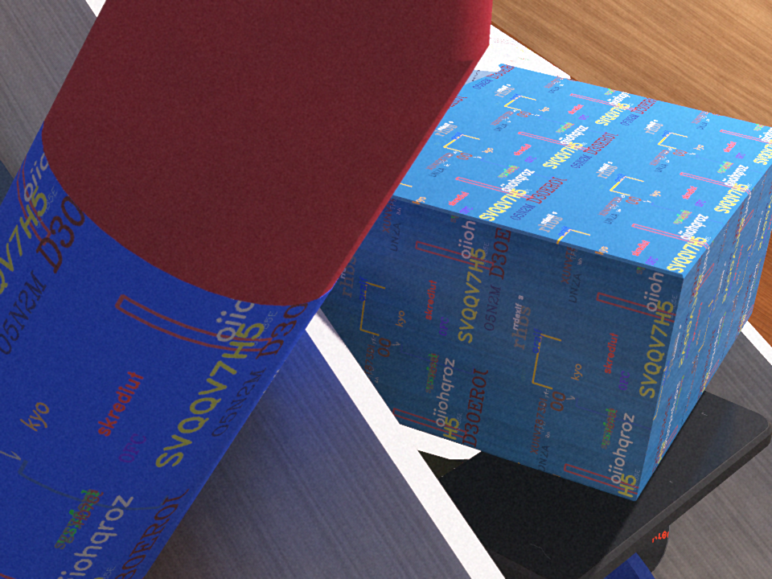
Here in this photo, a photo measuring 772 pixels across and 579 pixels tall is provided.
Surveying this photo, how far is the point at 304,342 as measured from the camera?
0.47 m

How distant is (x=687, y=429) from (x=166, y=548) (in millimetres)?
196

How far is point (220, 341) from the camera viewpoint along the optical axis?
1.308ft

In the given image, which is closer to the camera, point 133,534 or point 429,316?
point 133,534

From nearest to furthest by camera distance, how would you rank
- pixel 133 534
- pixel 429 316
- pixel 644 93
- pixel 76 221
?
pixel 76 221 → pixel 133 534 → pixel 429 316 → pixel 644 93

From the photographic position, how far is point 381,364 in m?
0.51

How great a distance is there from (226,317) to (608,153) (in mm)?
198

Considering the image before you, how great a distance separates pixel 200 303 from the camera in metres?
0.39

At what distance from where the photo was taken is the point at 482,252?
478 millimetres

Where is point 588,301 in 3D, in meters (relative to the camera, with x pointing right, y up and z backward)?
(0.060, -0.003, -0.468)

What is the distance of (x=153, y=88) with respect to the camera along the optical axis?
14.50 inches

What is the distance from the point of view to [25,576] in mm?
434

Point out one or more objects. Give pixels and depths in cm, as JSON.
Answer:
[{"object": "box", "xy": [560, 274], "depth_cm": 46.9}]

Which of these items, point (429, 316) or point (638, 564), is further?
point (638, 564)

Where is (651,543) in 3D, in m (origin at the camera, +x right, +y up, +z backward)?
(0.107, -0.102, -0.638)

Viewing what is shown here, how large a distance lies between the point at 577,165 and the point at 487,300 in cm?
7.4

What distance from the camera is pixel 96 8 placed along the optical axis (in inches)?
22.32
